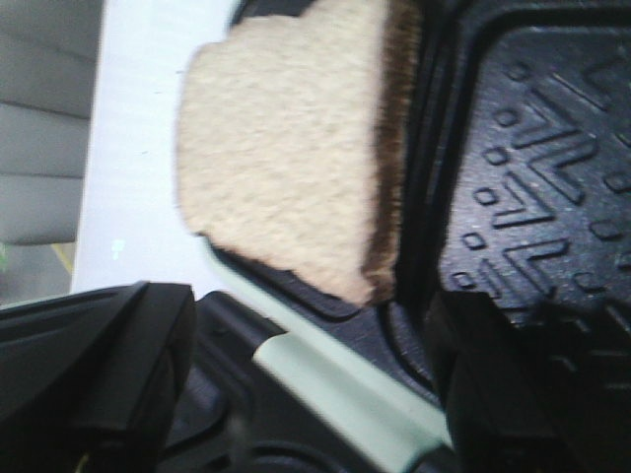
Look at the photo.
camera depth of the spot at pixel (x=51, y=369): 7.3 centimetres.
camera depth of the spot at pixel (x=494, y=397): 7.7 centimetres.
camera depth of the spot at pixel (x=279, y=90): 18.9 centimetres.
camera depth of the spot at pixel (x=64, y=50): 87.2 centimetres.
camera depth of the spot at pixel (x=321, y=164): 17.1 centimetres.
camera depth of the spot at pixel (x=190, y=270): 38.6 centimetres.
